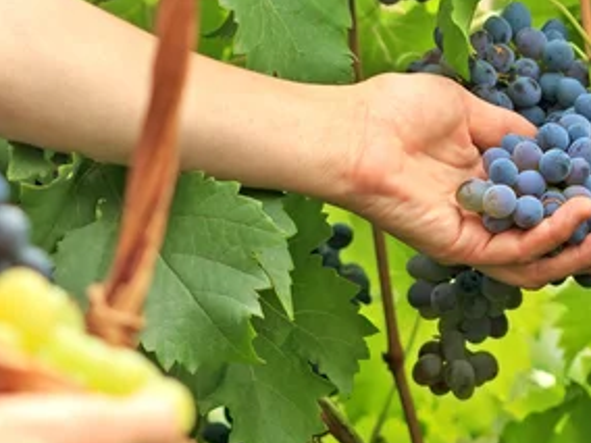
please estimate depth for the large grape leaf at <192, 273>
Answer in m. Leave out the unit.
1.34
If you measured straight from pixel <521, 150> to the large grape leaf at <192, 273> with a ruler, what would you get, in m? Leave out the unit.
0.21
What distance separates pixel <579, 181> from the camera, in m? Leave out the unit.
1.38
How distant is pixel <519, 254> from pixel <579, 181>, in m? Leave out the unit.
0.06
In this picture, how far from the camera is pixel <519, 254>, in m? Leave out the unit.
1.38
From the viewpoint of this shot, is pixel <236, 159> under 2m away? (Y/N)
Y
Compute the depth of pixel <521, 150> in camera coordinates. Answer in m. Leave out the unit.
1.38
